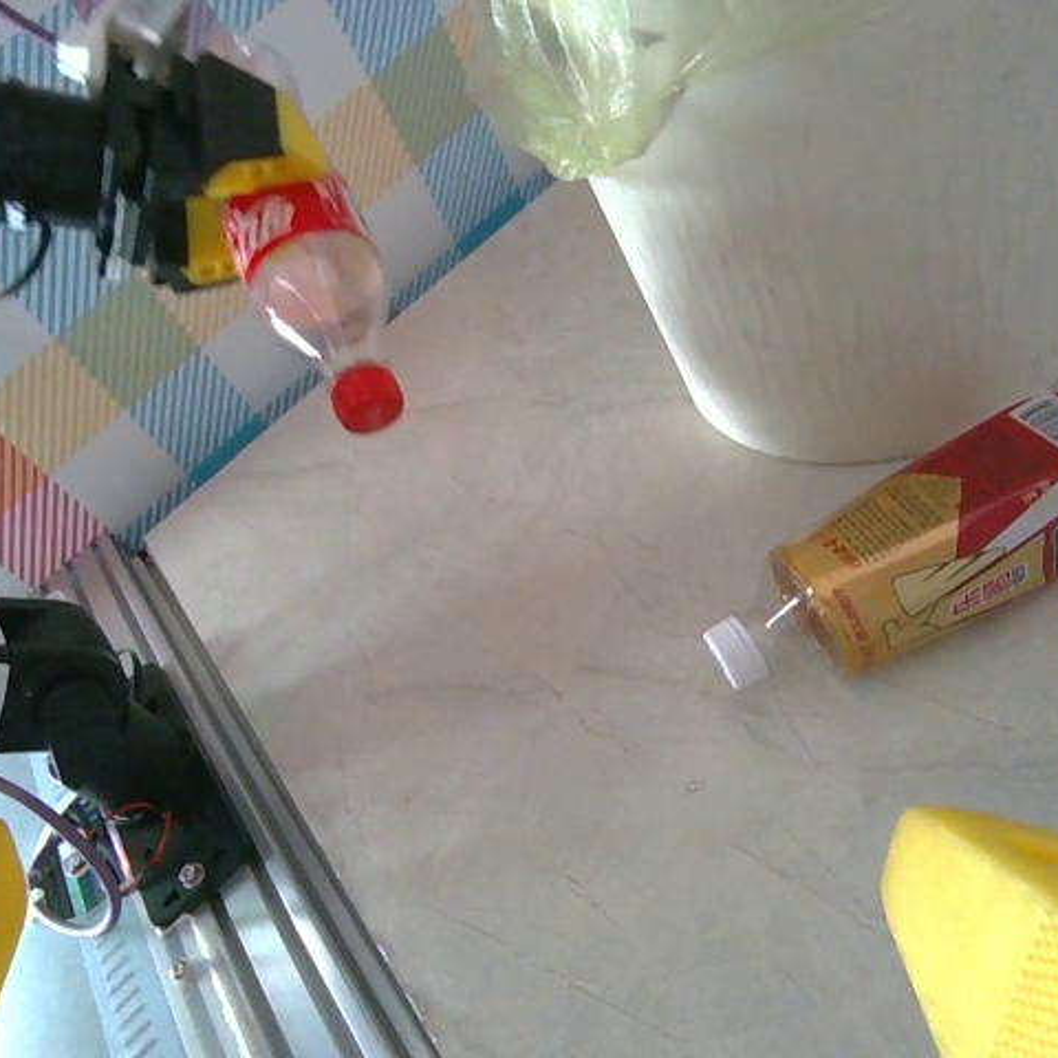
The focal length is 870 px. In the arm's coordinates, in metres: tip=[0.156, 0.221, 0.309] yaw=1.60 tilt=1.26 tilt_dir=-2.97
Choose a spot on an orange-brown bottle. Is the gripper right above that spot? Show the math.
Orange-brown bottle: at (944, 563)
Spot straight below the gripper: below the image
Error right in the image ≈ 0.112 m
Error up in the image ≈ 0.194 m
Image right, in the arm's axes = (cos(yaw), sin(yaw)) = (cos(1.60), sin(1.60)) = (-0.029, 1.000)
Image up, in the arm's axes = (-sin(yaw), cos(yaw)) = (-1.000, -0.029)
Move = error right * image right + error up * image up = 0.112 * (-0.029, 1.000) + 0.194 * (-1.000, -0.029) = (-0.197, 0.106) m
New position = tip + move = (0.156, 0.221) + (-0.197, 0.106) = (-0.041, 0.327) m
Length of the move = sqrt((-0.197)^2 + 0.106^2) = 0.224 m
Lined up (within 0.02 m)? 0.224 >= 0.02, so no
